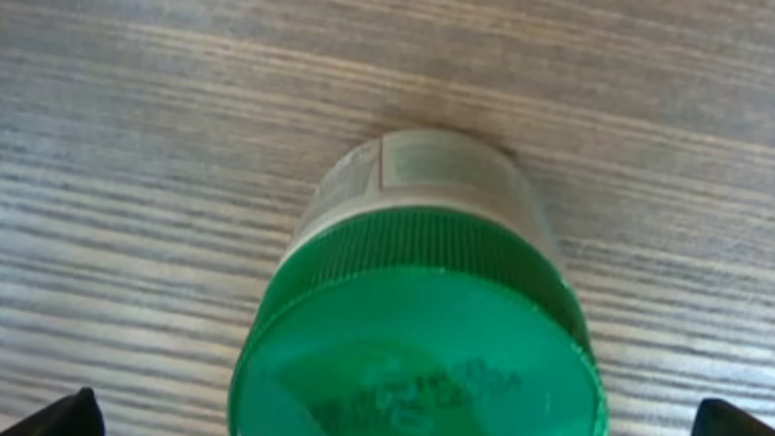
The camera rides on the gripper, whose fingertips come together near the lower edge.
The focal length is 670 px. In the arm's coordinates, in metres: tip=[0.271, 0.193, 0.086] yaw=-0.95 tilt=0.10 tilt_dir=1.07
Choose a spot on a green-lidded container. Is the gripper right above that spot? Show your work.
Green-lidded container: pixel (422, 422)
Going straight down, the gripper lands at: (397, 372)
Offset right in the picture: about 0.004 m
Offset up in the picture: about -0.010 m
Picture right, in the arm's axes = (cos(yaw), sin(yaw)) = (cos(-0.95), sin(-0.95)) = (0.582, -0.813)
Picture up, in the arm's axes = (-sin(yaw), cos(yaw)) = (0.813, 0.582)
Move = offset right * picture right + offset up * picture up = 0.004 * (0.582, -0.813) + (-0.010) * (0.813, 0.582) = (-0.006, -0.009) m
Goal = tip + move = (0.271, 0.193) + (-0.006, -0.009) = (0.265, 0.184) m
Length of the move = sqrt((-0.006)^2 + (-0.009)^2) = 0.011 m
Lined up (within 0.02 m)? 0.011 < 0.02, so yes
